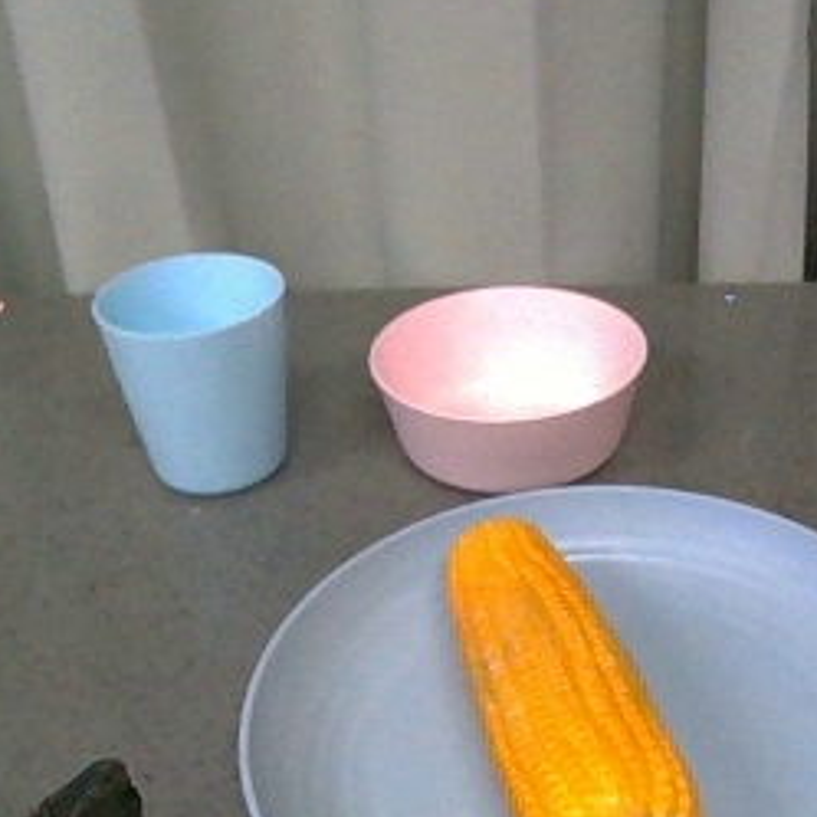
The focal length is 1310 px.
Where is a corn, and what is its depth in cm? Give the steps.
Location: (592, 769)
Edges: (493, 749), (640, 676)
Span in the image = √((640 − 493)² + (749 − 676)²) = 164 px
Actual span ≈ 4.8 cm
Distance = focal length × actual span ÷ span in the image = 1310 × 4.8 ÷ 164 = 38.3 cm
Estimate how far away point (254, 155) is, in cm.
70.7
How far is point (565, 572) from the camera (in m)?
0.439
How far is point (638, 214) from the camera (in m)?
0.726
